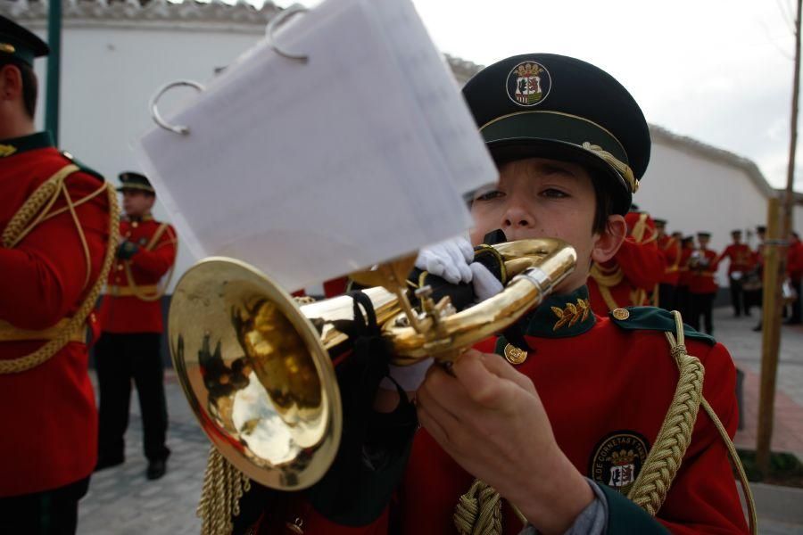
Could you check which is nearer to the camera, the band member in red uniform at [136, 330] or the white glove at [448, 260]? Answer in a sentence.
Between the band member in red uniform at [136, 330] and the white glove at [448, 260], the lens is nearest to the white glove.
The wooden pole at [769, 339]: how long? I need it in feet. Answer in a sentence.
From one end to the other, the wooden pole at [769, 339] is roughly 4.4 feet.
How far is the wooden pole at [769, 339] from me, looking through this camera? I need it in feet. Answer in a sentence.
Looking through the camera, the wooden pole at [769, 339] is about 12.2 feet away.
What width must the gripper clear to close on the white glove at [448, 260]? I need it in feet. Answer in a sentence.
A gripper closing on the white glove at [448, 260] needs an opening of about 0.3 feet.
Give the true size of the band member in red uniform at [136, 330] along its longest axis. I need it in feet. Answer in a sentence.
At its longest, the band member in red uniform at [136, 330] measures roughly 5.3 feet.
